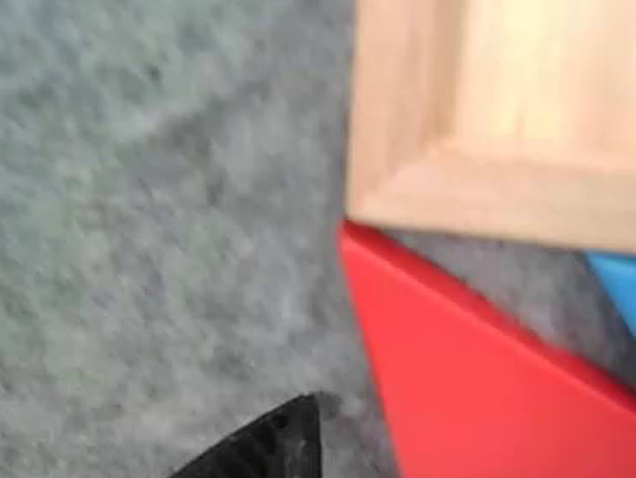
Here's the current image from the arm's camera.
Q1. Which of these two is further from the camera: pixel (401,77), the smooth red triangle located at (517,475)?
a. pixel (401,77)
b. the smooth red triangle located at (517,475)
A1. b

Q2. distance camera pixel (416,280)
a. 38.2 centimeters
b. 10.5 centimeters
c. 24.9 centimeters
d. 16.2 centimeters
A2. b

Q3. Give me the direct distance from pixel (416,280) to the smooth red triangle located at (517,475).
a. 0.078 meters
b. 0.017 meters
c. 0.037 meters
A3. c

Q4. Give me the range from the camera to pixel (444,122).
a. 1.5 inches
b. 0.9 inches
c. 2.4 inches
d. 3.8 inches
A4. d

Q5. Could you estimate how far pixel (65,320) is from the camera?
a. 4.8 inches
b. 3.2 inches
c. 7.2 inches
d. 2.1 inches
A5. a

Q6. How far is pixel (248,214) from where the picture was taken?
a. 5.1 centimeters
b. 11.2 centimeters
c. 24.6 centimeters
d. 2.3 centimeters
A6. b

